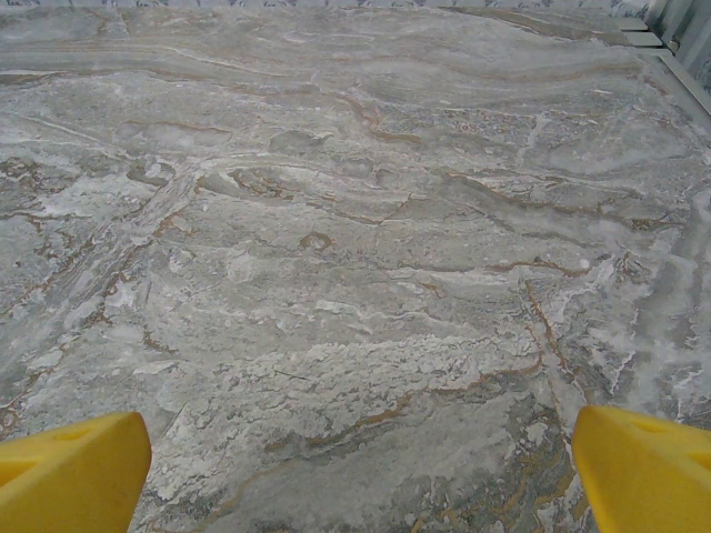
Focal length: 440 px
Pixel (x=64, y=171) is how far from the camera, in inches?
The camera is 9.2 inches from pixel (x=64, y=171).
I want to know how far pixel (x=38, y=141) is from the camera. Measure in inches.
9.8 inches from the camera.
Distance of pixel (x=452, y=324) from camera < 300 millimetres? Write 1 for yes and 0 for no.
1
